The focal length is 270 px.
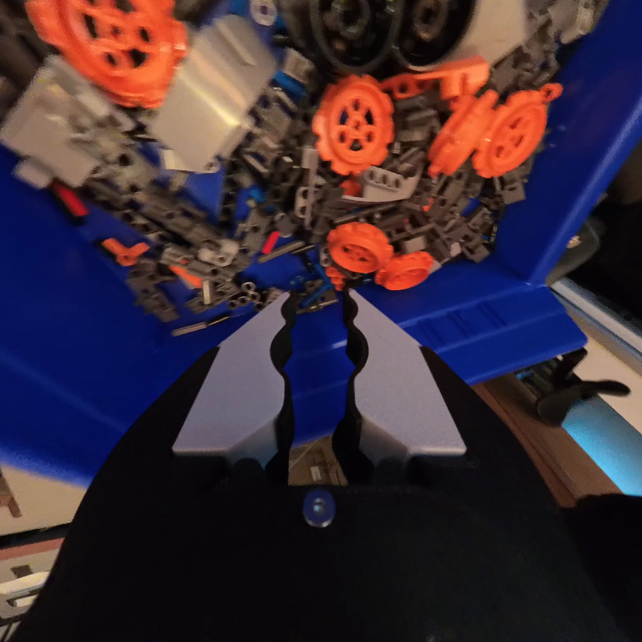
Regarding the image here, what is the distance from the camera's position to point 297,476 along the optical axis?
2.91m

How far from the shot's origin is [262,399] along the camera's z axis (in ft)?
0.24

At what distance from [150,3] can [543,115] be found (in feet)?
0.59

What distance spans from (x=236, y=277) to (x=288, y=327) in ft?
0.29

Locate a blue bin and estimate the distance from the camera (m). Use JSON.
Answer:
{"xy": [486, 313], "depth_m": 0.190}

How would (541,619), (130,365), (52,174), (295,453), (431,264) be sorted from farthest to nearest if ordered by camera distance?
(295,453)
(431,264)
(130,365)
(52,174)
(541,619)

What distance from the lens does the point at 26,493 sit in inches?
30.60

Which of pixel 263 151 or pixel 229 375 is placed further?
pixel 263 151

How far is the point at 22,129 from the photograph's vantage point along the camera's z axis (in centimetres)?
9.6

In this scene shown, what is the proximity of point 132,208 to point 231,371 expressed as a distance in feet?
0.35

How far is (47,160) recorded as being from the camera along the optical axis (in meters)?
0.10

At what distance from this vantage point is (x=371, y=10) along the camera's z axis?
0.307 feet

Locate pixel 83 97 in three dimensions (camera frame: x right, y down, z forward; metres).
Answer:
(-0.076, -0.071, 0.086)

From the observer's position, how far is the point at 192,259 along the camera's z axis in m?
0.15

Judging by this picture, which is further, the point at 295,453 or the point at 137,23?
the point at 295,453

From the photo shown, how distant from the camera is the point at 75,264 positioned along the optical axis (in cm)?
12.6

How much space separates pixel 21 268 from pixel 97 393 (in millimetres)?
58

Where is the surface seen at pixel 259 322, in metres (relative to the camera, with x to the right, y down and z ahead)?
(-0.024, 0.000, 0.106)
